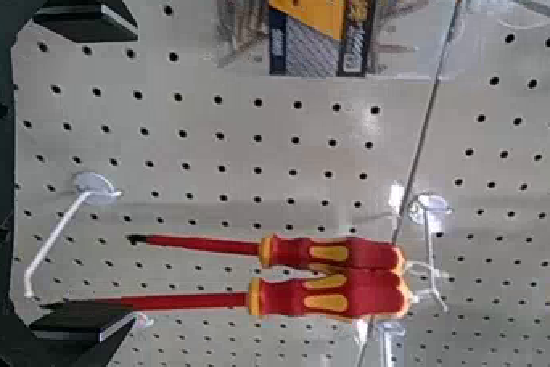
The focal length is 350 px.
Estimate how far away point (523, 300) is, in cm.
37.3
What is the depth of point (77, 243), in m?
0.324
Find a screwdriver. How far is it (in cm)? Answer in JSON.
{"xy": [327, 256], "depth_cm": 24.0}
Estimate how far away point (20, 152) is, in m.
0.274
